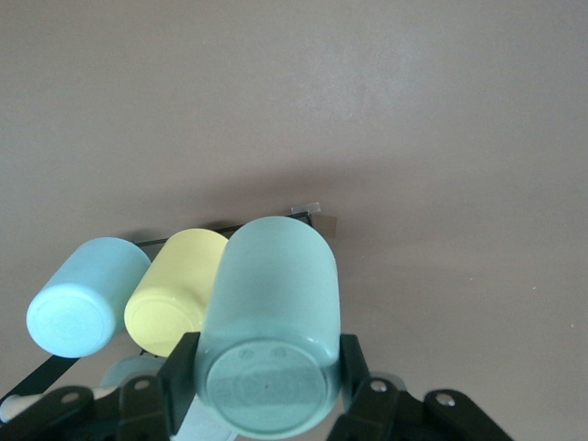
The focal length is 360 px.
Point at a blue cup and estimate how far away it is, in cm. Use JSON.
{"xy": [266, 367], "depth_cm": 12.7}
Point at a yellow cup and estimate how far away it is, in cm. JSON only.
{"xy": [168, 303], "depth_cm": 23.5}
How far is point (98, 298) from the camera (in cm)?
25.0
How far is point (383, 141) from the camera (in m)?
0.356
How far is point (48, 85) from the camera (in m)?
0.358
